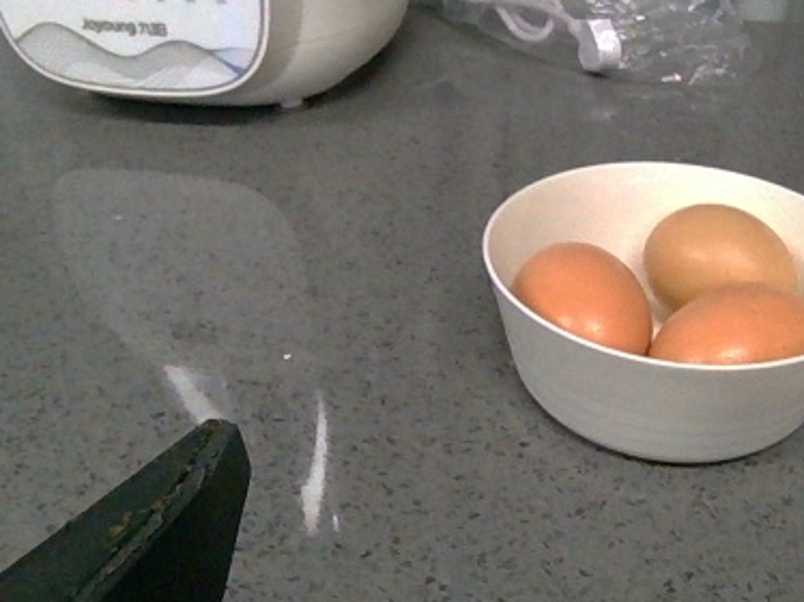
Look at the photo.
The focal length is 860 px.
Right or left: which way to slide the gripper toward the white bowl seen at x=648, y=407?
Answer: right
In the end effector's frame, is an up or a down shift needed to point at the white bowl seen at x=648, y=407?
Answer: down
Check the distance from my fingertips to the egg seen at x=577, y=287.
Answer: approx. 15.1 centimeters
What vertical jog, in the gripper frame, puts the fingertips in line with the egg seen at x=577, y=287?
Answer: down: 6.4 centimeters
